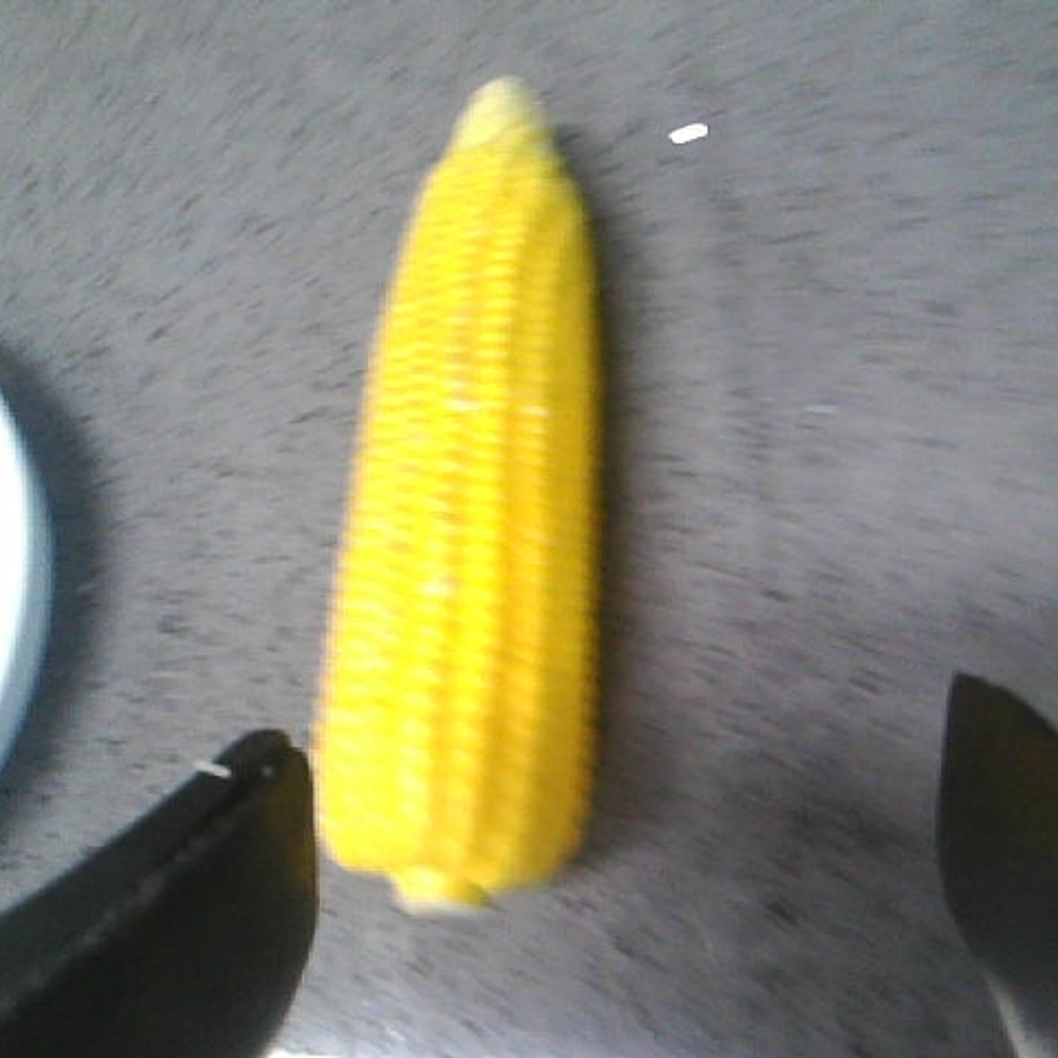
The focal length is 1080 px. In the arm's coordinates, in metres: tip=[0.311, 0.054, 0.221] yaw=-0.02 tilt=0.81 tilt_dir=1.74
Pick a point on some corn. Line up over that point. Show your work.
Corn: at (468, 508)
Where the gripper would land: (751, 892)
Offset right in the picture ≈ -0.041 m
Offset up in the picture ≈ 0.063 m
Picture right, in the arm's axes = (cos(yaw), sin(yaw)) = (cos(-0.02), sin(-0.02)) = (1.000, -0.020)
Picture up, in the arm's axes = (-sin(yaw), cos(yaw)) = (0.020, 1.000)
Move = offset right · picture right + offset up · picture up = -0.041 · (1.000, -0.020) + 0.063 · (0.020, 1.000) = (-0.040, 0.064) m
New position = tip + move = (0.311, 0.054) + (-0.040, 0.064) = (0.271, 0.118) m
Distance to move = √((-0.040)² + 0.064²) = 0.075 m
Lined up before the move (within 0.02 m)? 0.075 ≥ 0.02, so no
